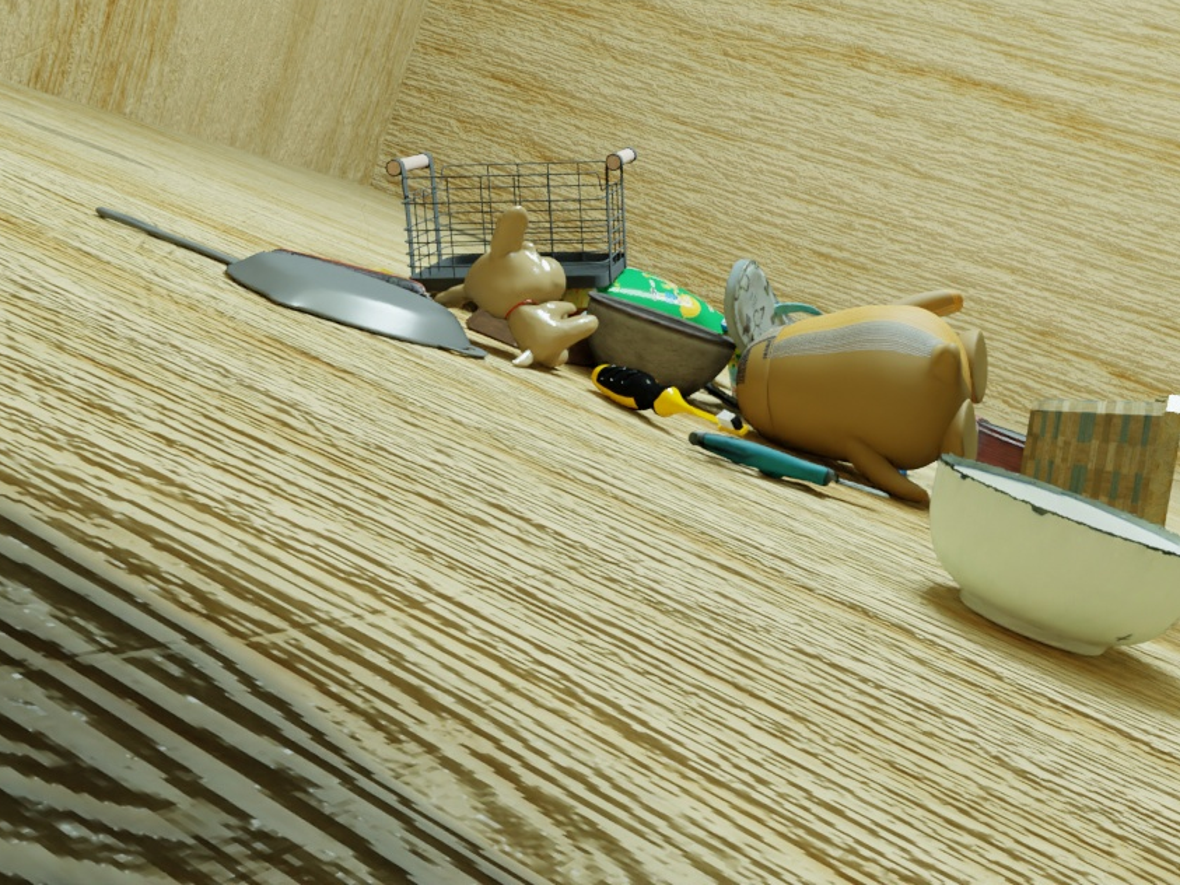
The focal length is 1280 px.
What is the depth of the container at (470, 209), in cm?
135.0
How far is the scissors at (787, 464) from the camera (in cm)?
89.8
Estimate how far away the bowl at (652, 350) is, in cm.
116.4
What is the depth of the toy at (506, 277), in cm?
106.2
